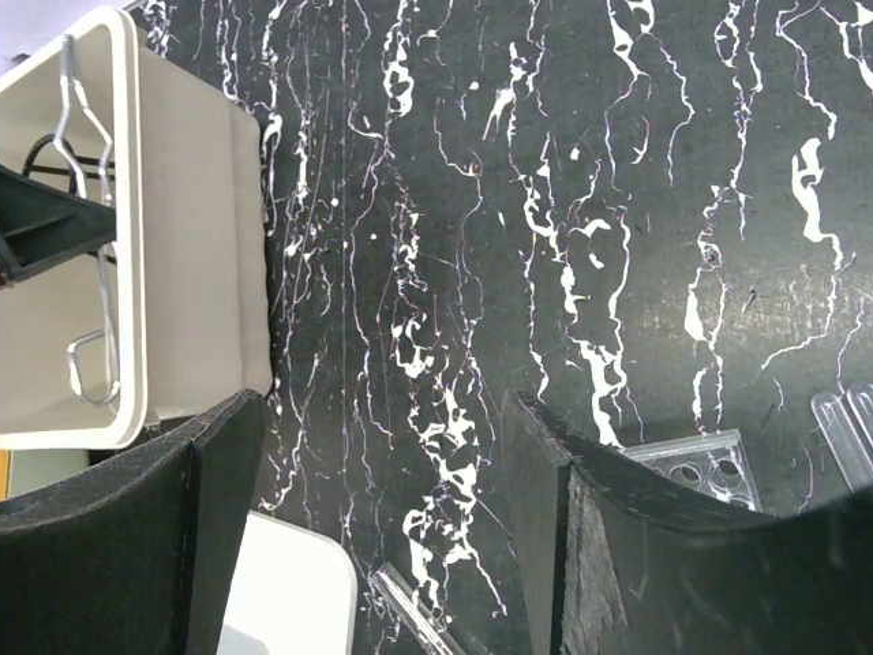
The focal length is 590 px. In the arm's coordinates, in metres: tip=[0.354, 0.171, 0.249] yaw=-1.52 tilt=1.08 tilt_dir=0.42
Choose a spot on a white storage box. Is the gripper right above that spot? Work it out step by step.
White storage box: at (190, 300)
Going straight down, the gripper lands at: (619, 392)
Error right in the image ≈ -0.259 m
Error up in the image ≈ 0.064 m
Image right, in the arm's axes = (cos(yaw), sin(yaw)) = (cos(-1.52), sin(-1.52)) = (0.051, -0.999)
Image up, in the arm's axes = (-sin(yaw), cos(yaw)) = (0.999, 0.051)
Move = error right × image right + error up × image up = -0.259 × (0.051, -0.999) + 0.064 × (0.999, 0.051) = (0.051, 0.262) m
Goal = tip + move = (0.354, 0.171) + (0.051, 0.262) = (0.405, 0.433) m
Distance to move = √(0.051² + 0.262²) = 0.267 m
Lined up (within 0.02 m)? 0.267 ≥ 0.02, so no
